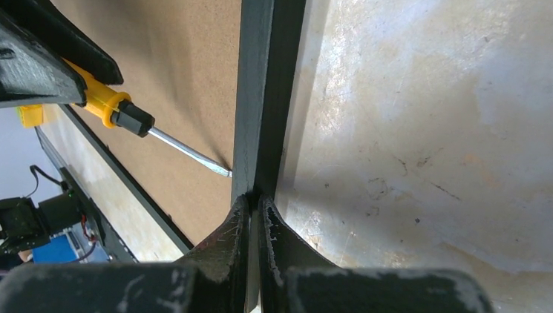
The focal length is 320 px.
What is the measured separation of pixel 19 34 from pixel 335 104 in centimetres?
14.3

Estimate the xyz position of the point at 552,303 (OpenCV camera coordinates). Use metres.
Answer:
(0.072, 0.038, 0.085)

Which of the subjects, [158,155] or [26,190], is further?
[26,190]

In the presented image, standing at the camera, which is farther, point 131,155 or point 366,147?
point 131,155

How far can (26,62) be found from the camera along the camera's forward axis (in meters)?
0.143

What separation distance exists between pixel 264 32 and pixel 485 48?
62 mm

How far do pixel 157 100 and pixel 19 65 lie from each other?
0.227 feet

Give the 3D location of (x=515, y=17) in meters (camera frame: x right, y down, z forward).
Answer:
(0.052, -0.030, 0.071)

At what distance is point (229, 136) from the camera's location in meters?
0.152

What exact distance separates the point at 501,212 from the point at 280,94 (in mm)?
77

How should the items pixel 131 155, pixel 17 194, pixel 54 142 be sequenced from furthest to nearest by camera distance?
pixel 17 194 > pixel 54 142 > pixel 131 155

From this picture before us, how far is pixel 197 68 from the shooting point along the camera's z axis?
0.150 meters

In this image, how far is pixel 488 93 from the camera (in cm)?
7.9

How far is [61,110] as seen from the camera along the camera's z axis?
445mm

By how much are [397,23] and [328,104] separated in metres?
0.035

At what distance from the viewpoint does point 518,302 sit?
9.2cm

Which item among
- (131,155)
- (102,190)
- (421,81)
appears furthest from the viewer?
(102,190)

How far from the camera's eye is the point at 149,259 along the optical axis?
1.278 feet

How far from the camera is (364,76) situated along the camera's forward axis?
0.100 meters

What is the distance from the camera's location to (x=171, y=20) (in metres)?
0.152

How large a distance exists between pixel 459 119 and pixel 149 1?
0.505ft

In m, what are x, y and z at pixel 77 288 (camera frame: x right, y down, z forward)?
(-0.020, 0.013, 0.031)
